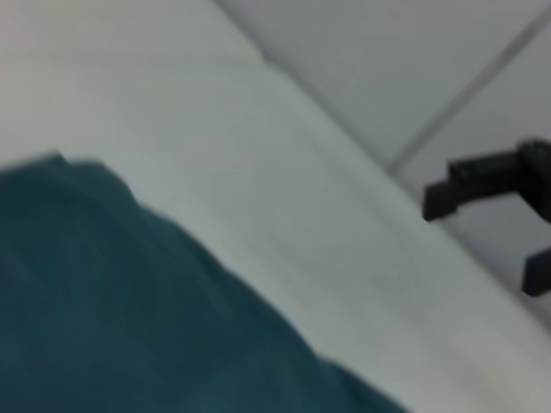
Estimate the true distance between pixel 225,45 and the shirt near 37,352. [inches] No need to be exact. It's about 22 inches.
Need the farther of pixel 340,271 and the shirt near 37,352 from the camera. The more distant is pixel 340,271.
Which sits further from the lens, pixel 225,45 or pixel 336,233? Pixel 225,45 is the farther one.
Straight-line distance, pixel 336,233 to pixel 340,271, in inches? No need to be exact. Estimated: 2 inches.
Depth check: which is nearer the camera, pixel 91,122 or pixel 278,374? Pixel 278,374 is closer to the camera.
